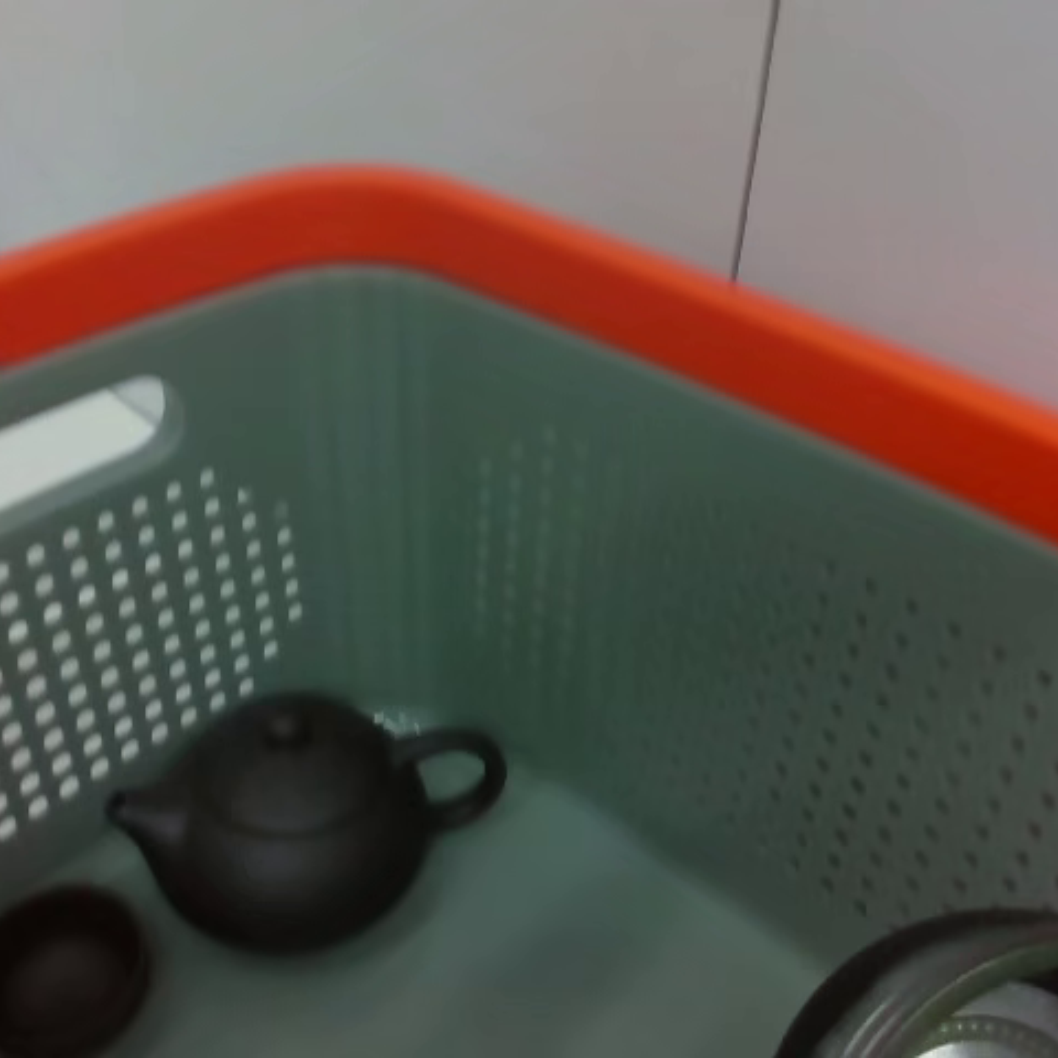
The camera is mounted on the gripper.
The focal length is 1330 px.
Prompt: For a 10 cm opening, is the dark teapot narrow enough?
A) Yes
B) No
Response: A

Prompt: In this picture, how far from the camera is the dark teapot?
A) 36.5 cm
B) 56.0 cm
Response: A

